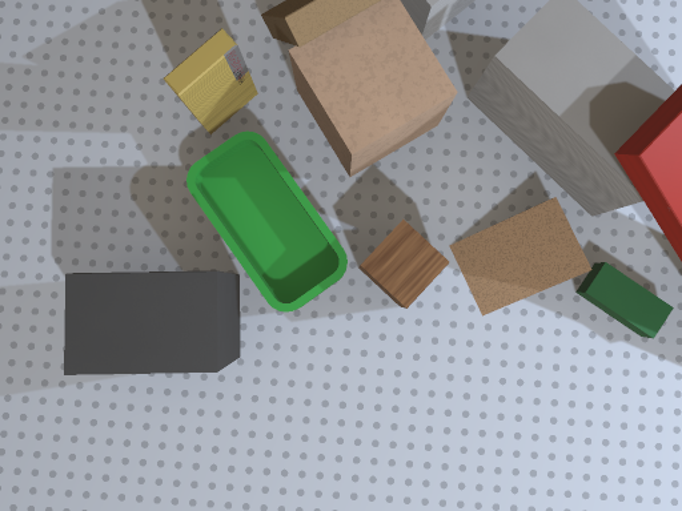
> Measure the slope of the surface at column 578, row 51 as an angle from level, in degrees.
0 degrees
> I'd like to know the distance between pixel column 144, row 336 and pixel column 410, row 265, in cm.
13.6 centimeters
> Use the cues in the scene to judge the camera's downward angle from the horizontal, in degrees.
86 degrees
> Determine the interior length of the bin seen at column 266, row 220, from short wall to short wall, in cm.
9.1 centimeters
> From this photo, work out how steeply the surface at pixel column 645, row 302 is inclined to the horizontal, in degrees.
0 degrees
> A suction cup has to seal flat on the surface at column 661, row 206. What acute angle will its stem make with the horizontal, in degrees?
1 degree
